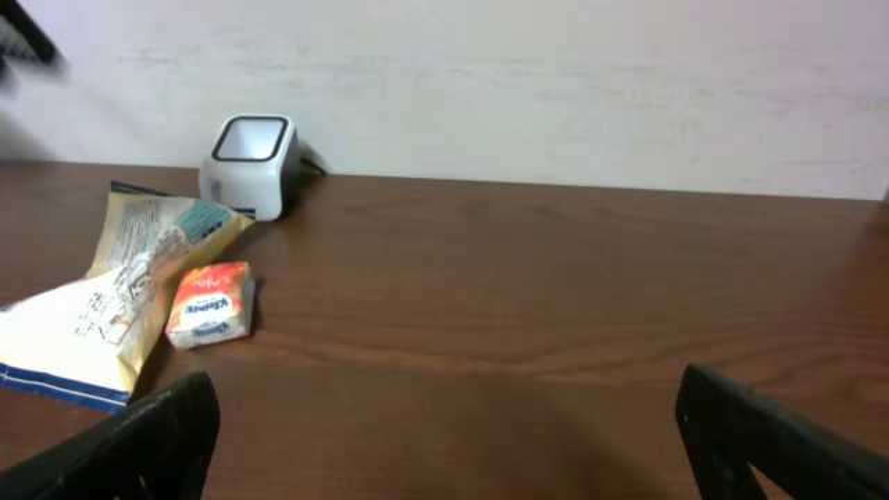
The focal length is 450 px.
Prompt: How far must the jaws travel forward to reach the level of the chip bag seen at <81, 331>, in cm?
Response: 16.1 centimeters

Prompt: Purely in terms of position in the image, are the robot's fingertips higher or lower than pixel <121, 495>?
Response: Higher

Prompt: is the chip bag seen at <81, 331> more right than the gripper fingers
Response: Nope

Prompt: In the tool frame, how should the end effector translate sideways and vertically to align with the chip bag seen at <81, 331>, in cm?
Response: Left 22.7 centimeters, down 9.3 centimeters

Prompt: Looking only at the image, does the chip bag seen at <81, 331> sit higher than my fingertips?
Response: Yep

